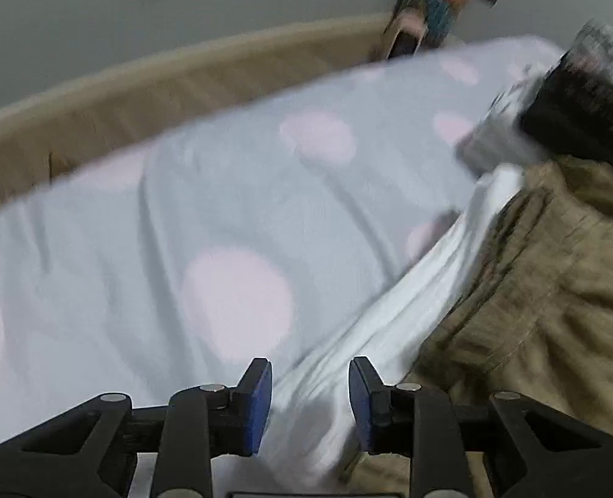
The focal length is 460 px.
How far off is the tan striped garment located at <585, 317> from whoever took this picture?
8.0 inches
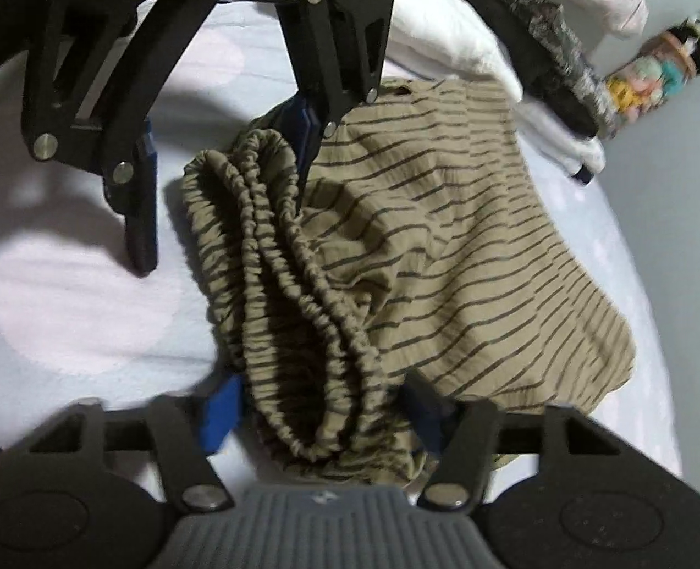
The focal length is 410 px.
How far off is the dark patterned garment located at <536, 30> from whoever took this picture?
16.3 inches
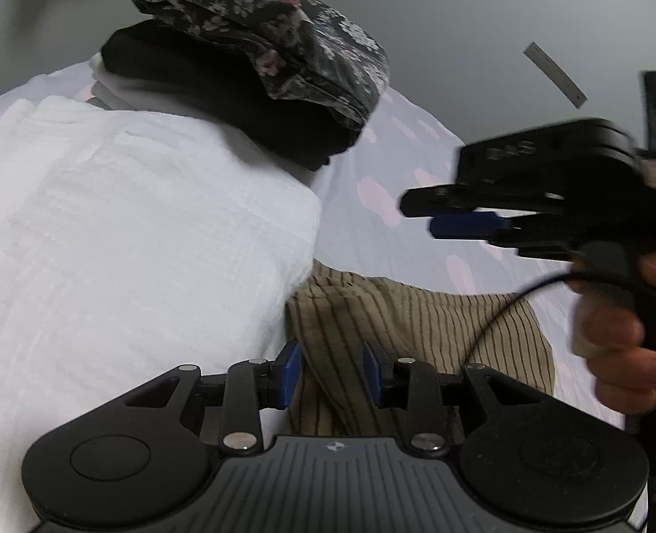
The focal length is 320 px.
How far off is pixel <114, 239> from whoever took this picture?
4.6 inches
